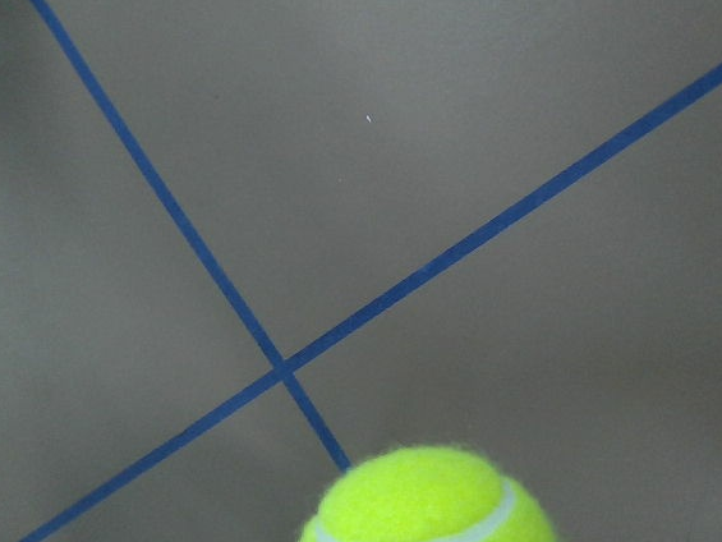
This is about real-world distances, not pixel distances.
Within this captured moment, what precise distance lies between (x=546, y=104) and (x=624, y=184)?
0.226 ft

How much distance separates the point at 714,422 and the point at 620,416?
54 mm

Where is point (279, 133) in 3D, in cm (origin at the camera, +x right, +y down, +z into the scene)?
(-5.6, -9.5, 40.8)

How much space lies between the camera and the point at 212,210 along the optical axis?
1.387ft

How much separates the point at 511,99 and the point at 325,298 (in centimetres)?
17.8

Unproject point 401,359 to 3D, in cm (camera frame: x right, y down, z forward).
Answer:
(2.7, 5.9, 39.3)

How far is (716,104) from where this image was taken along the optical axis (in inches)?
13.41

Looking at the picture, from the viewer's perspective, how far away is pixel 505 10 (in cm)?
36.8

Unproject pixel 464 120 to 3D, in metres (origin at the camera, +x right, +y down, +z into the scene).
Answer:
(0.066, -0.096, 0.376)

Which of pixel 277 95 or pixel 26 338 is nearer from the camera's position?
pixel 277 95

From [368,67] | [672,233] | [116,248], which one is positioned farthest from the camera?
[116,248]

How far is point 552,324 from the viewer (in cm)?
36.7

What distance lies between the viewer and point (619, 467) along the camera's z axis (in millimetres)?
361

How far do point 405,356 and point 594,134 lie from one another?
184mm

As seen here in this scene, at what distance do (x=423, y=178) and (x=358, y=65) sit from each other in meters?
0.087

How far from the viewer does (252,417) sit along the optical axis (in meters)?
0.422

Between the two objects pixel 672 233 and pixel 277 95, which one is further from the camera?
pixel 277 95

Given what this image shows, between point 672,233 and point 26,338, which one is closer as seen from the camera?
point 672,233

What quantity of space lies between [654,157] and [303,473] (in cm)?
30.9

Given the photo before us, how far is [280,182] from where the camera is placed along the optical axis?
0.409m

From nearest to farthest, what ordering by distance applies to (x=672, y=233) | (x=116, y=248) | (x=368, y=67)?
(x=672, y=233)
(x=368, y=67)
(x=116, y=248)

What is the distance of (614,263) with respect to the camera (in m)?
0.357

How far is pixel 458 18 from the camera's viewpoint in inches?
14.79
